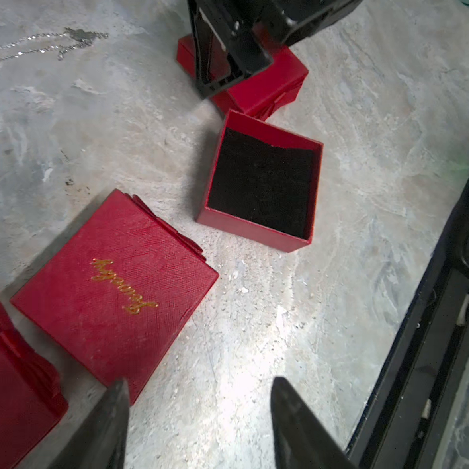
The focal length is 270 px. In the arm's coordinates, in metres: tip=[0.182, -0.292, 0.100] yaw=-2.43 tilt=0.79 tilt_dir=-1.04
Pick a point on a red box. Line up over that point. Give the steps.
Red box: pixel (117, 292)
Where the gripper would land: (175, 357)
Gap right in the image: about -0.037 m
Gap up in the image: about 0.037 m
Image right, in the arm's axes = (cos(yaw), sin(yaw)) = (cos(-2.43), sin(-2.43)) = (-0.757, -0.653)
Image up, in the arm's axes = (-sin(yaw), cos(yaw)) = (0.653, -0.757)
Move = gap right * image right + gap up * image up = -0.037 * (-0.757, -0.653) + 0.037 * (0.653, -0.757) = (0.052, -0.004) m
Target = tip + move = (0.182, -0.292) + (0.052, -0.004) = (0.234, -0.296) m
Distance to move = sqrt(0.052^2 + (-0.004)^2) = 0.052 m
Lined up before the move (within 0.02 m)? 0.052 >= 0.02, so no
